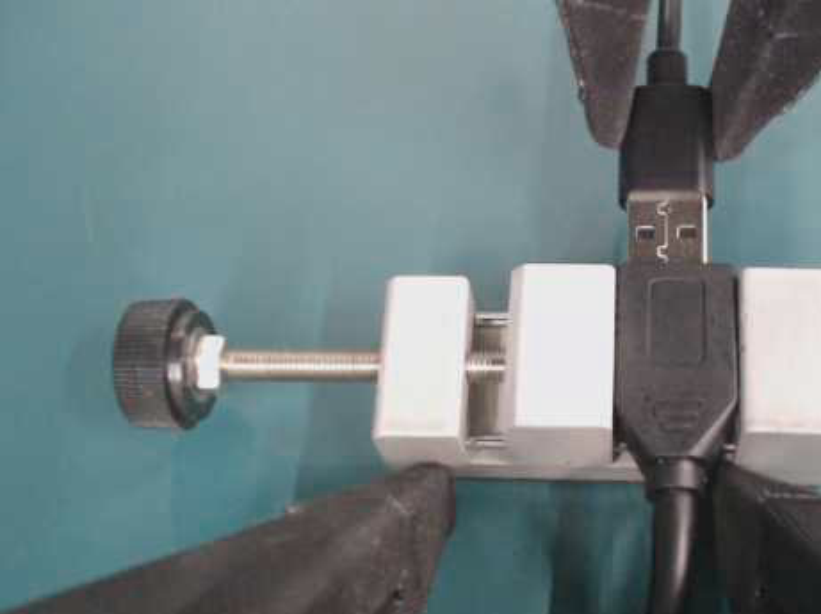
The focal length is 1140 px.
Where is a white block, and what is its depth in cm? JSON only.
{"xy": [793, 440], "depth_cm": 14.2}
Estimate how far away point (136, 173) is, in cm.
18.8
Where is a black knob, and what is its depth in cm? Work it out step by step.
Pixel: (161, 330)
Opposite edges: (163, 301), (163, 428)
Size in pixels = 428 − 301 = 127 px
Physical size ≈ 1.7 cm
Depth = focal length × physical size / size in pixels = 1140 × 1.7 / 127 = 15.3 cm
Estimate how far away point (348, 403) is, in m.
0.168
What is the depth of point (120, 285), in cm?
17.8
